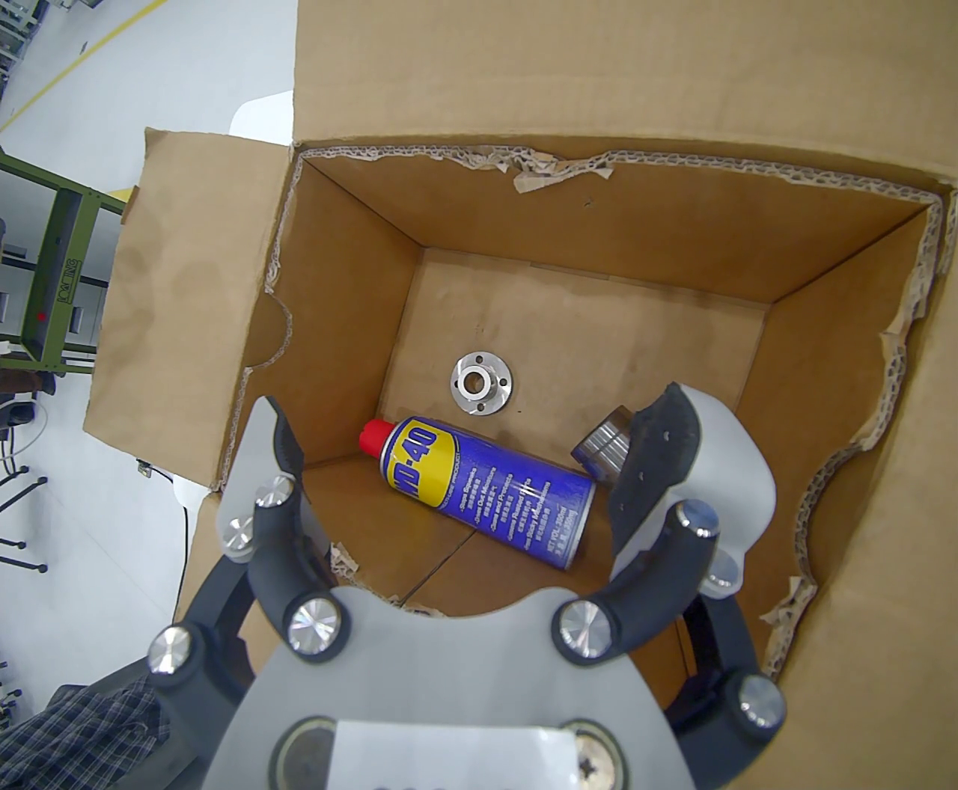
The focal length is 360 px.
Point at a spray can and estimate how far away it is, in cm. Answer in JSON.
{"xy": [530, 503], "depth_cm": 24.4}
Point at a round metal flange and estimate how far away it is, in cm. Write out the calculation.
Pixel: (480, 382)
Endpoints: (471, 414), (491, 353)
Size in pixels = √((491 − 471)² + (414 − 353)²) = 64 px
Actual size ≈ 5.8 cm
Distance = focal length × actual size / size in pixels = 360 × 5.8 / 64 = 32.6 cm
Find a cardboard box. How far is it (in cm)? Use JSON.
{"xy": [617, 198], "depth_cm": 16.4}
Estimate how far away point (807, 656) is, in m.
0.109
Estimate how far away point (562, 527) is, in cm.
23.3
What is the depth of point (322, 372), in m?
0.287
